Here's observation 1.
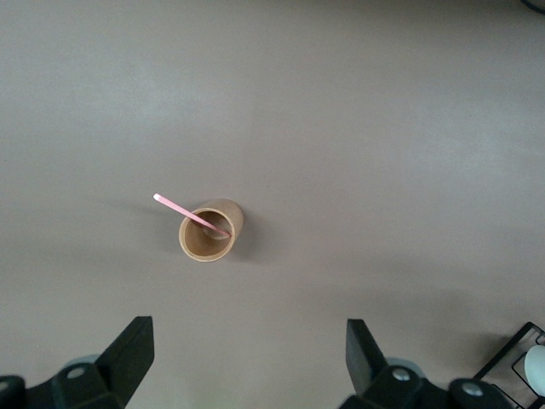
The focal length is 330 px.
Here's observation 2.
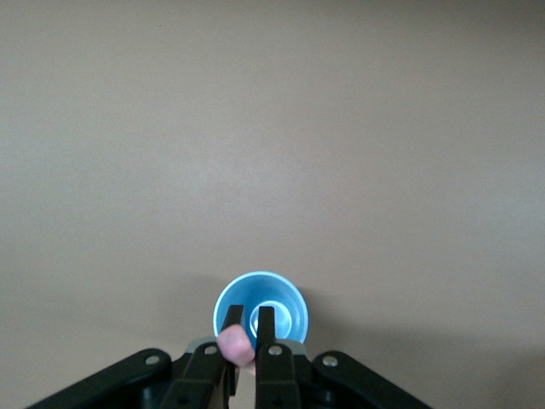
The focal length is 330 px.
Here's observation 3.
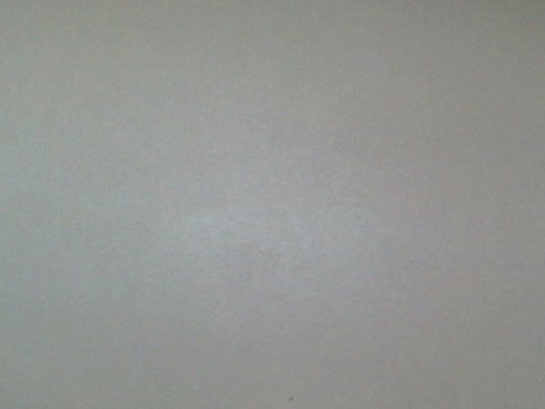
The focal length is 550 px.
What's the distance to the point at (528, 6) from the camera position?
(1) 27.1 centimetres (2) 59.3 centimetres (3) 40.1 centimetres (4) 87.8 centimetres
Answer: 3
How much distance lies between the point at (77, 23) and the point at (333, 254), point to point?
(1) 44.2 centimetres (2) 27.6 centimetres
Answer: 2
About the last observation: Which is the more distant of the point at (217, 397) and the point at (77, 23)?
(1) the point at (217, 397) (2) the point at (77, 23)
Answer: 2
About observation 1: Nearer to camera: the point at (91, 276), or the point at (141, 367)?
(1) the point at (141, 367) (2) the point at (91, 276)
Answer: 1
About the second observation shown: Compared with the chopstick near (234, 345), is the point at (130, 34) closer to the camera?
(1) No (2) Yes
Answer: 1
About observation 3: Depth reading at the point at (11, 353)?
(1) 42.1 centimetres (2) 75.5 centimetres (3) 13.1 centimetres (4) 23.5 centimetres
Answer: 1
